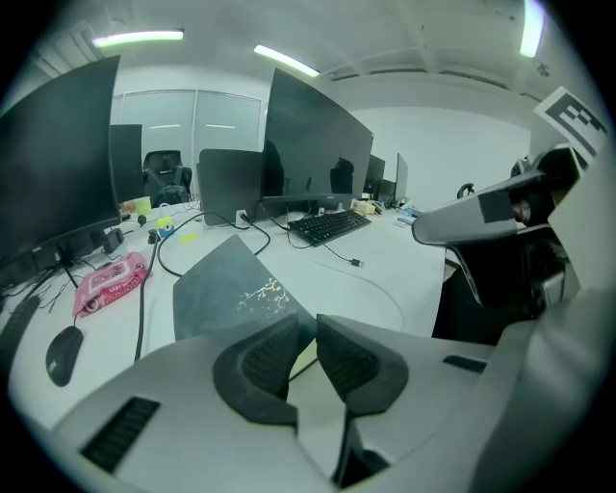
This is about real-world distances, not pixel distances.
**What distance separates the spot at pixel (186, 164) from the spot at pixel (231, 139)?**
I'd say 3.2 ft.

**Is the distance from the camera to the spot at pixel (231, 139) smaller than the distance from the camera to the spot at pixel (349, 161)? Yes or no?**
no

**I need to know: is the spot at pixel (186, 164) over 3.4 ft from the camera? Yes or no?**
yes

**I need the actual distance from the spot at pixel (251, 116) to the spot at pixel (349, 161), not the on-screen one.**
My estimate is 10.1 ft.

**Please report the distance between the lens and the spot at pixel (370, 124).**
The camera is 8.5 ft from the spot at pixel (370, 124).

